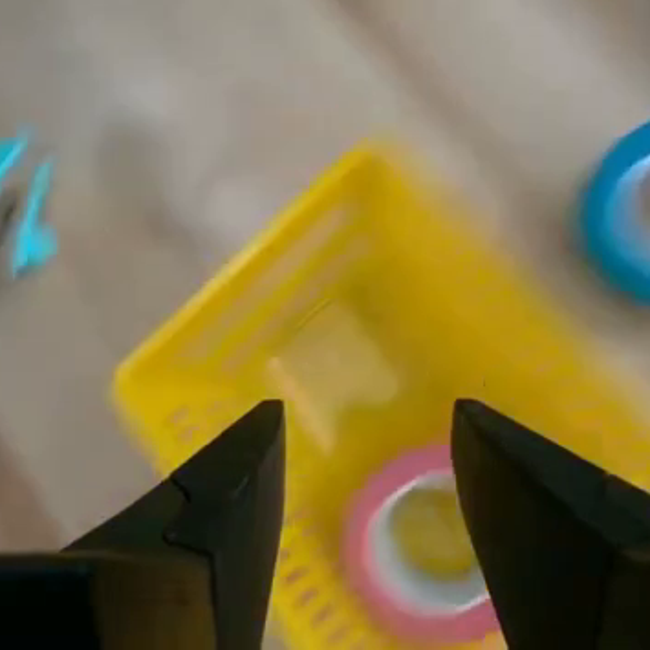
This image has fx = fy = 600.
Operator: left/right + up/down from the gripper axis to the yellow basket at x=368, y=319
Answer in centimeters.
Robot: Move the gripper 0.8 centimeters right and 2.3 centimeters down.
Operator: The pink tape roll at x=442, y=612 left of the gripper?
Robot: no
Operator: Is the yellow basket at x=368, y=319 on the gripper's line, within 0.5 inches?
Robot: no
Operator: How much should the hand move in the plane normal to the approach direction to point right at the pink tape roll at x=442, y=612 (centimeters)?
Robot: Shift 2.8 centimeters right and 9.5 centimeters down.
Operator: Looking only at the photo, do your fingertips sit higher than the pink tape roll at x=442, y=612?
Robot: Yes.
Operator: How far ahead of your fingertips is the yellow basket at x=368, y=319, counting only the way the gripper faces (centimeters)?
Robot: 11.6 centimeters more.
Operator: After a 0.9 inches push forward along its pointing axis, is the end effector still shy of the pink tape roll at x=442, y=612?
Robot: yes
